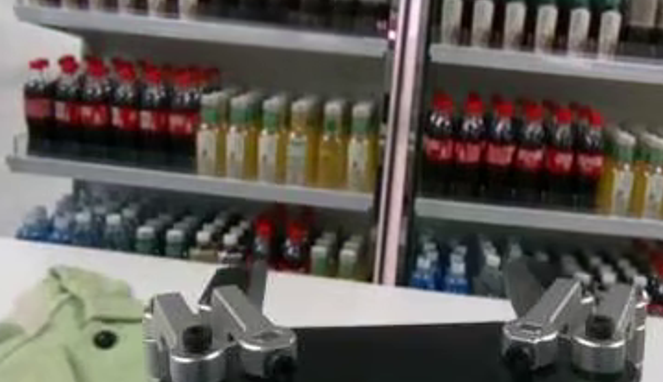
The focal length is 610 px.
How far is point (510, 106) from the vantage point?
1.43 metres

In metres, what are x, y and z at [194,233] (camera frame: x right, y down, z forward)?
(-0.345, 0.108, 1.632)

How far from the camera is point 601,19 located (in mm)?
1345

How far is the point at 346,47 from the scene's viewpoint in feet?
4.64

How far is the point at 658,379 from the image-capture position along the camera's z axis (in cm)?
47.1

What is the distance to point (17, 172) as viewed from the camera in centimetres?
155.8

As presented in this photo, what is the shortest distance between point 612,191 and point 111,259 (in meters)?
1.13

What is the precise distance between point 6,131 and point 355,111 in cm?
87.2

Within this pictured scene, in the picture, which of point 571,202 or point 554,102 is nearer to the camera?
point 571,202

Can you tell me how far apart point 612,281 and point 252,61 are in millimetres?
1123

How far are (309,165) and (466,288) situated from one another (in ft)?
1.55

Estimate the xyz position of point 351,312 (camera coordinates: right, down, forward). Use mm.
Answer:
(21, 111, 566)

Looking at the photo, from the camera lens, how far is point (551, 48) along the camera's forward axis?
1387 mm

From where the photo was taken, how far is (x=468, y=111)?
1.41 m

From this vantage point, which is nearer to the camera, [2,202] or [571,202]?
[571,202]

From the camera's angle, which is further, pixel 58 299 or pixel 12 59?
pixel 12 59

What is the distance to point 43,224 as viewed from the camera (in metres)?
1.61

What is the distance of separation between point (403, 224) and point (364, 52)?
40.8 cm

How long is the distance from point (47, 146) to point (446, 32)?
1.01 m

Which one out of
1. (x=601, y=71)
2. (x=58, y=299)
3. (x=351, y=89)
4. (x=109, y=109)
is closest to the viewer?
(x=58, y=299)

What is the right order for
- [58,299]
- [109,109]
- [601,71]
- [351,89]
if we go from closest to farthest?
1. [58,299]
2. [601,71]
3. [109,109]
4. [351,89]

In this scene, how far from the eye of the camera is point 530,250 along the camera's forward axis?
1597mm

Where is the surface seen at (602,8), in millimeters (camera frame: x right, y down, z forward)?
(628, -422, 1342)
